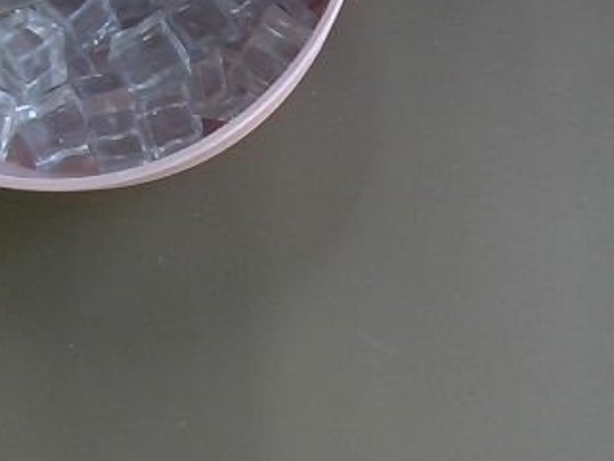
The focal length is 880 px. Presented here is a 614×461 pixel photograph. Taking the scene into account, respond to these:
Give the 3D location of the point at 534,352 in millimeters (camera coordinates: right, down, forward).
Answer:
(94, 51, 359)

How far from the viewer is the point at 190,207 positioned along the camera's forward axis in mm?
380

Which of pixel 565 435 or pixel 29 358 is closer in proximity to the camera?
pixel 565 435

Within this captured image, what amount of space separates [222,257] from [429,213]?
0.09 metres

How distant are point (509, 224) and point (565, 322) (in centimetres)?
4.7

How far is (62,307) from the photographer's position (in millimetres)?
378

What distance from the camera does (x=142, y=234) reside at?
380 millimetres

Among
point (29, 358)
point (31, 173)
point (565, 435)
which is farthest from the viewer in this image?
point (29, 358)

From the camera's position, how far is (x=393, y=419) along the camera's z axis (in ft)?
1.18

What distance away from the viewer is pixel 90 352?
0.37 m

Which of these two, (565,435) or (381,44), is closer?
(565,435)

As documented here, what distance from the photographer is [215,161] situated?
1.254 feet

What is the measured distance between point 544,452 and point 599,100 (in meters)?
0.15

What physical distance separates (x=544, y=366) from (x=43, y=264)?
0.704 ft

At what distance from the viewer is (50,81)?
13.06 inches

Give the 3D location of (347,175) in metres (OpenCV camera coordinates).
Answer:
(0.017, -0.023, 0.376)

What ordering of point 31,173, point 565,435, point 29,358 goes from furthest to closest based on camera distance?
point 29,358, point 565,435, point 31,173

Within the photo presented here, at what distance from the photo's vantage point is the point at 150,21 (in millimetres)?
329

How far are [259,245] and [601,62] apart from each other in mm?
164

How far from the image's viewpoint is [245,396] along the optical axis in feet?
1.20

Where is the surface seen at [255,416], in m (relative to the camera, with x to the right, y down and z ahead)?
(-0.022, 0.077, 0.365)

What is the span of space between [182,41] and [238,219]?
8.1cm
